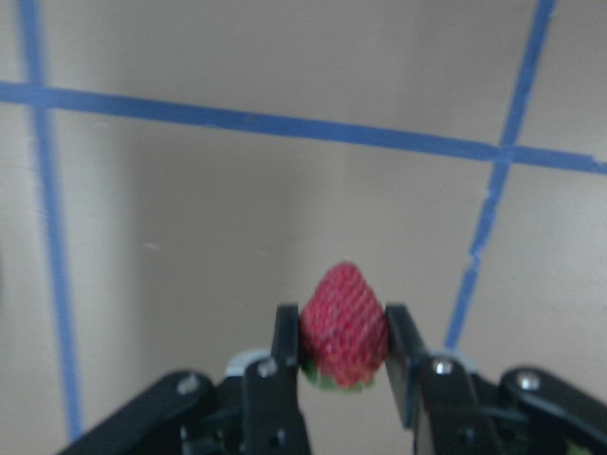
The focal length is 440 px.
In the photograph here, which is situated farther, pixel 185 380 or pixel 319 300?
pixel 319 300

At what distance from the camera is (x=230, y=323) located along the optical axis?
25.4 centimetres

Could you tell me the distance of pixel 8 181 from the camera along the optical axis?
214 mm

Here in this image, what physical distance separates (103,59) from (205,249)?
10.3 cm

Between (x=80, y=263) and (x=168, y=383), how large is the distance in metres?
0.158

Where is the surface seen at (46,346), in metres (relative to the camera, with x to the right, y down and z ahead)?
(-0.149, 0.068, 0.249)

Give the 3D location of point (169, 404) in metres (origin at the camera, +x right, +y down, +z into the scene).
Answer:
(-0.031, 0.040, 0.098)

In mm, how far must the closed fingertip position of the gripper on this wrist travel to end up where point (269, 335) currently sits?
109

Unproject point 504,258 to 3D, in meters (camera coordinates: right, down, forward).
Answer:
(0.110, 0.018, 0.252)

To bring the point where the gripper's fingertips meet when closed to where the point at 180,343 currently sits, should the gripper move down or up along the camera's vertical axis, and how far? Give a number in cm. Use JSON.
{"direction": "down", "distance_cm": 2.8}

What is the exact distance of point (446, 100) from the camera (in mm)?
216

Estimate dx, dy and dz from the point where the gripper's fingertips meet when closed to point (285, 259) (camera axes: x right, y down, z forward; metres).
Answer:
(-0.025, -0.021, 0.081)

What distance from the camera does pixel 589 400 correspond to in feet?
0.321

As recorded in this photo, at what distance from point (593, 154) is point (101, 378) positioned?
0.303 m

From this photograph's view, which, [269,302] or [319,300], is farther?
[269,302]

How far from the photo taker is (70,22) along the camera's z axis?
7.52 inches

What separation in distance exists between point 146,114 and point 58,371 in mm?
159

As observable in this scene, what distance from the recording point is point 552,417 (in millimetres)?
93

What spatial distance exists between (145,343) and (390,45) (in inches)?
8.13

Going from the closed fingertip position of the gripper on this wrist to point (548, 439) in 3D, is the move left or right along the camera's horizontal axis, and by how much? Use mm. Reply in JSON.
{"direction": "right", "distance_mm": 39}

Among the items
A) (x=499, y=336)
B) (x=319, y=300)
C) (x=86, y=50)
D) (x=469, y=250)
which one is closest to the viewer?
(x=319, y=300)

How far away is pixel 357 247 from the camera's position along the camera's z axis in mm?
239

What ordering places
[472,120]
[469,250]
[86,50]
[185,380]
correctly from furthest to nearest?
[469,250] > [472,120] > [86,50] > [185,380]

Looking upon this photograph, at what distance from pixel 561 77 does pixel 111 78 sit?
0.215m

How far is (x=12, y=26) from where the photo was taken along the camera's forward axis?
7.44 inches

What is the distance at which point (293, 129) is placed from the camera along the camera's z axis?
21.4 cm

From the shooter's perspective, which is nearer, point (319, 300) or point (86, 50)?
point (319, 300)
